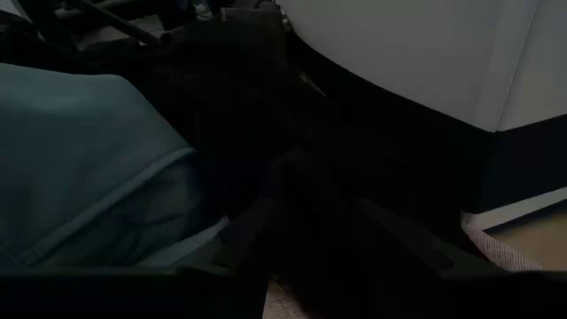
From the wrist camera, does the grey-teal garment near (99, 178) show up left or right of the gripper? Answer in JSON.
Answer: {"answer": "left"}
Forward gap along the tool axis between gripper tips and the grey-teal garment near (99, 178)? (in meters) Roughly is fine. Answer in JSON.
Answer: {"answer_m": 0.05}
